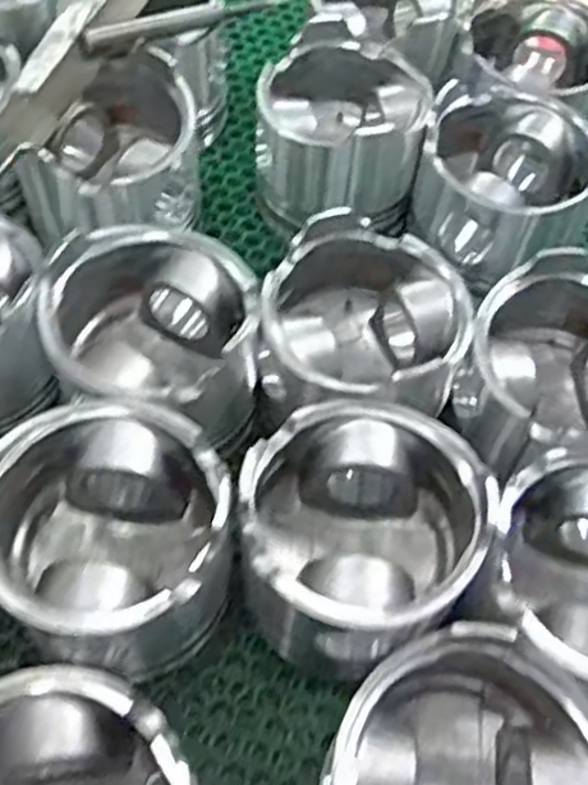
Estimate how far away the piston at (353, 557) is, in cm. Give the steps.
Opposite edges: (360, 400), (360, 680)
Real size ≈ 11.4 cm
Apparent size = 680 - 400 = 280 px
Focal length ≈ 830 px
Distance = focal length × real size / apparent size = 830 × 11.4 / 280 = 33.8 cm
